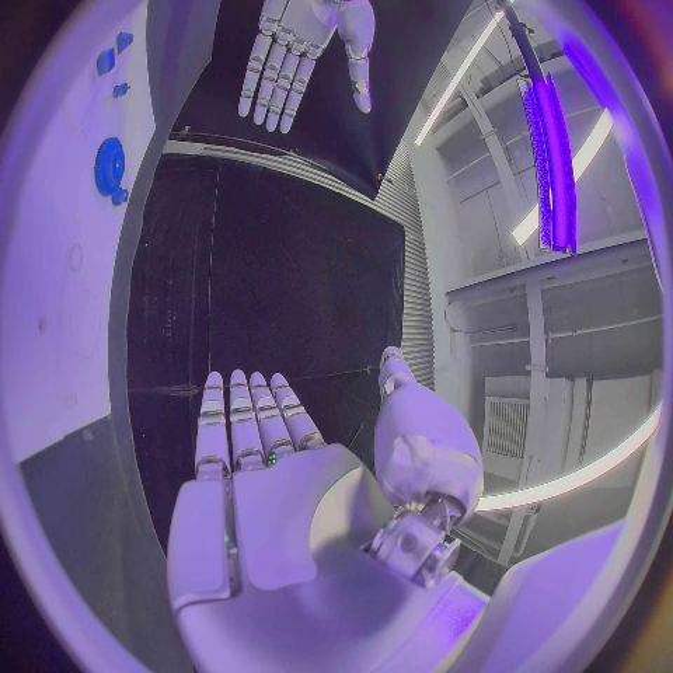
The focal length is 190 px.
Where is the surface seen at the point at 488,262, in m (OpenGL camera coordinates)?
(1.699, 0.626, -1.546)

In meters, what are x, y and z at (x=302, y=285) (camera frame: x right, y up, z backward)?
(-0.122, 0.181, -0.827)

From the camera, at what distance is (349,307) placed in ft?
3.101

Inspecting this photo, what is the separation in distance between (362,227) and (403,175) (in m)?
0.849

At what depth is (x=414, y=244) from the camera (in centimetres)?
130.5

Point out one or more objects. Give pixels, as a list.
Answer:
- gear [111, 170]

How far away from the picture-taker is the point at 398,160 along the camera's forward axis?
135.6 cm

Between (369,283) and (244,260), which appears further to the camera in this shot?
(369,283)

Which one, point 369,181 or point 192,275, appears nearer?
point 192,275

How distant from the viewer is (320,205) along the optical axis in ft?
2.877

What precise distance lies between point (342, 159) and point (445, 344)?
4.325 ft

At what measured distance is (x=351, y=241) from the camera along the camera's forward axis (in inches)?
37.84

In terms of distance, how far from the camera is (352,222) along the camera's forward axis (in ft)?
3.181

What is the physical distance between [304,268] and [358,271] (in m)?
0.301

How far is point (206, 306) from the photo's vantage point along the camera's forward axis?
643 mm

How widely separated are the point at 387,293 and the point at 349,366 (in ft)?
1.405

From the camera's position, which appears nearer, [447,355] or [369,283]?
[369,283]

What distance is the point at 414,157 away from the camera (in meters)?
1.496
